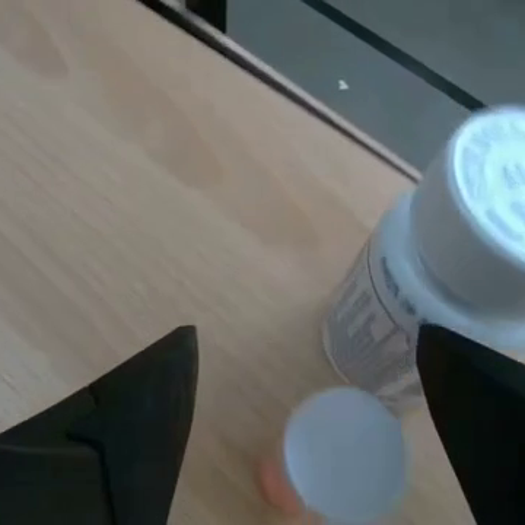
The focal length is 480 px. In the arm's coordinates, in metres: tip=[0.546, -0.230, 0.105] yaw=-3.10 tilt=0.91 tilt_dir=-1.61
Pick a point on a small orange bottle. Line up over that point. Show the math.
Small orange bottle: at (337, 452)
Going straight down, the gripper lands at: (289, 402)
Offset right in the picture ≈ 0.001 m
Offset up in the picture ≈ -0.024 m
Picture right, in the arm's axes = (cos(yaw), sin(yaw)) = (cos(-3.10), sin(-3.10)) = (-0.999, -0.042)
Picture up, in the arm's axes = (-sin(yaw), cos(yaw)) = (0.042, -0.999)
Move = offset right · picture right + offset up · picture up = 0.001 · (-0.999, -0.042) + (-0.024) · (0.042, -0.999) = (-0.002, 0.024) m
Target = tip + move = (0.546, -0.230) + (-0.002, 0.024) = (0.544, -0.206) m
Distance to move = √((-0.002)² + 0.024²) = 0.024 m
Already lined up (within 0.02 m)? 0.024 ≥ 0.02, so no
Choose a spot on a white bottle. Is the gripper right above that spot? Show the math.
White bottle: at (480, 277)
Going straight down, the gripper lands at: (289, 402)
Offset right in the picture ≈ 0.026 m
Offset up in the picture ≈ 0.004 m
Picture right, in the arm's axes = (cos(yaw), sin(yaw)) = (cos(-3.10), sin(-3.10)) = (-0.999, -0.042)
Picture up, in the arm's axes = (-sin(yaw), cos(yaw)) = (0.042, -0.999)
Move = offset right · picture right + offset up · picture up = 0.026 · (-0.999, -0.042) + 0.004 · (0.042, -0.999) = (-0.026, -0.005) m
Target = tip + move = (0.546, -0.230) + (-0.026, -0.005) = (0.520, -0.235) m
Distance to move = √((-0.026)² + (-0.005)²) = 0.026 m
Lined up (within 0.02 m)? 0.026 ≥ 0.02, so no
